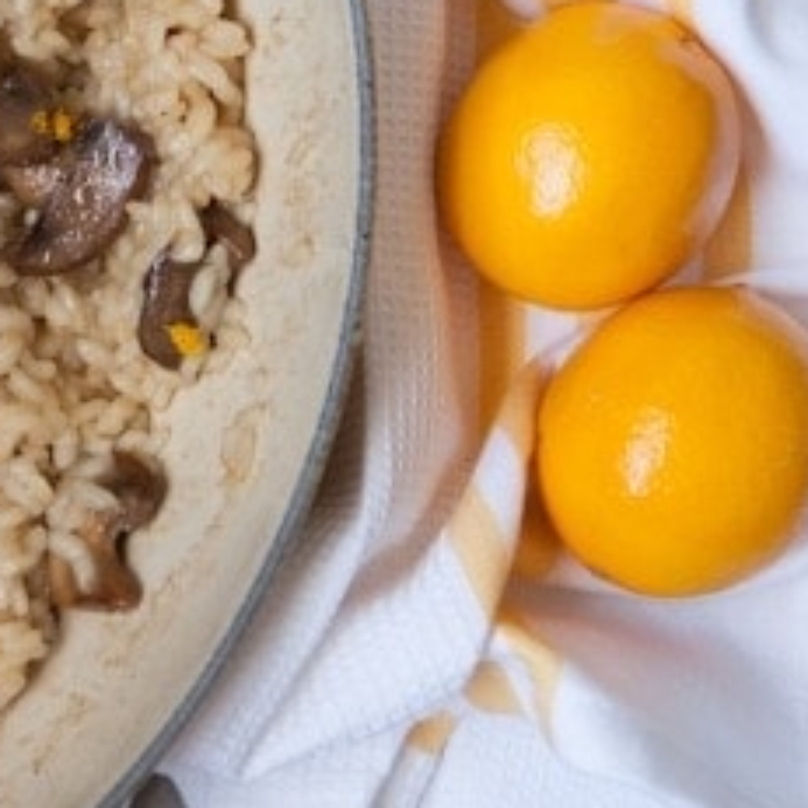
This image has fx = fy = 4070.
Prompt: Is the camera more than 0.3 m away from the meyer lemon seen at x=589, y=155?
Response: Yes.

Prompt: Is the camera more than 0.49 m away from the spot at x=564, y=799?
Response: Yes.

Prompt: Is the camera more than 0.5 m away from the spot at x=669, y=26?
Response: Yes.

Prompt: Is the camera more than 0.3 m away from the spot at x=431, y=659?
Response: Yes.

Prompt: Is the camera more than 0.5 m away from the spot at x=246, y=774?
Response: Yes.

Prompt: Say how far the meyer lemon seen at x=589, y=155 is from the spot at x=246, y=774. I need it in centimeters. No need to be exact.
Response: 13 cm.

